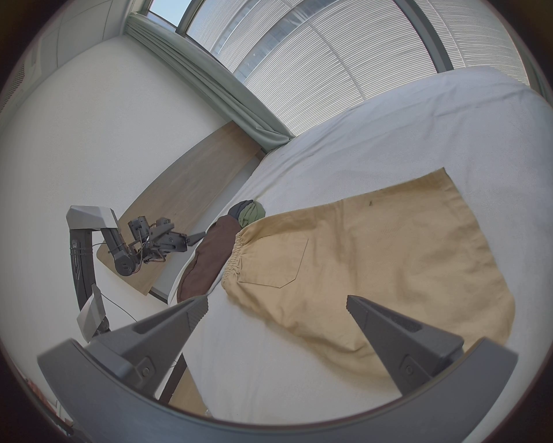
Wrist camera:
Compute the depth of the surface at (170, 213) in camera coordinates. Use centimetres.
82.1
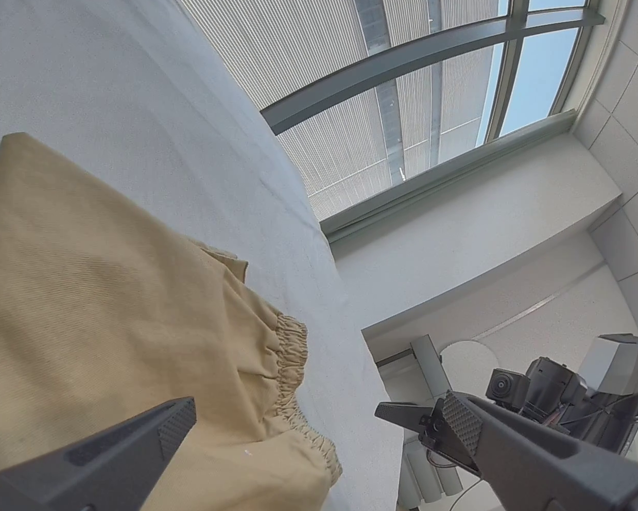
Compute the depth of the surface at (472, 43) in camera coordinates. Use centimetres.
107.3
